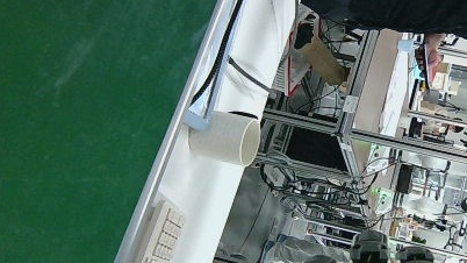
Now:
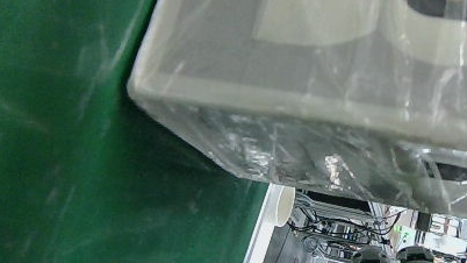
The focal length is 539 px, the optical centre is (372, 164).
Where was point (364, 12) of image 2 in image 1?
out of view
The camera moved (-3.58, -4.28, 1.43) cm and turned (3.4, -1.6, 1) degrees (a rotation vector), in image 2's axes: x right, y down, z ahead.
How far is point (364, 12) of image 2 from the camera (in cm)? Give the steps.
In image 1: out of view, so can't triangulate
Estimated depth ≈ 15.7 cm
